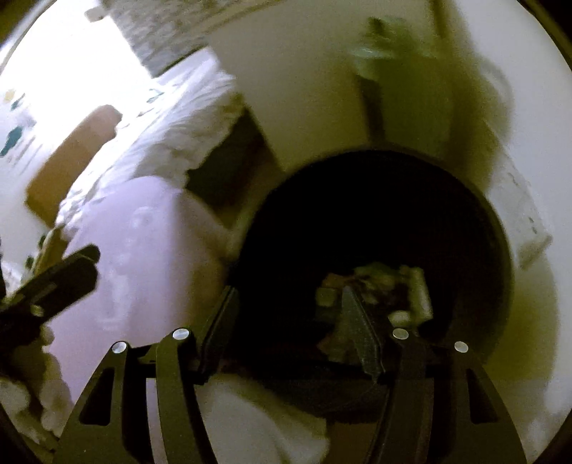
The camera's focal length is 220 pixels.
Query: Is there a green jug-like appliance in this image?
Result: Yep.
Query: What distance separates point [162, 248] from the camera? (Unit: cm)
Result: About 17.2 centimeters.
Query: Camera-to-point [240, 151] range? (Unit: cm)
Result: About 98.7 centimeters.
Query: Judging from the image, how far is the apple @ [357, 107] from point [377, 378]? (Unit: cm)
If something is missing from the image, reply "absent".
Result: absent
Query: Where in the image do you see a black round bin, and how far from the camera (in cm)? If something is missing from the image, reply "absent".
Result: [375, 214], 31.2 centimeters
